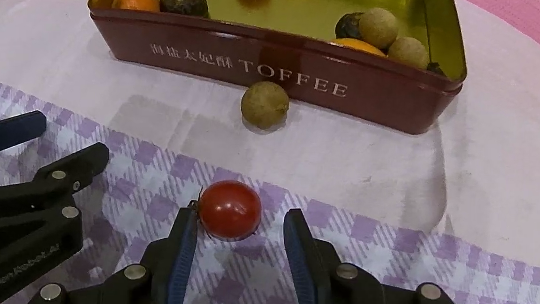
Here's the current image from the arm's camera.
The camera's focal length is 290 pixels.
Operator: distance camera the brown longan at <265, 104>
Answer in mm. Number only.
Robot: 148
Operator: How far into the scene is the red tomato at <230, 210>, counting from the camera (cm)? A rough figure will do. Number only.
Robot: 12
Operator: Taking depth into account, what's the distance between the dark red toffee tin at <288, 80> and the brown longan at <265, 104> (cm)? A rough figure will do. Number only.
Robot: 2
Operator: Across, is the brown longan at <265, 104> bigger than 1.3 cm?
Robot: yes
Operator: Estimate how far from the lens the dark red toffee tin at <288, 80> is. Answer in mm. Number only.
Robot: 156
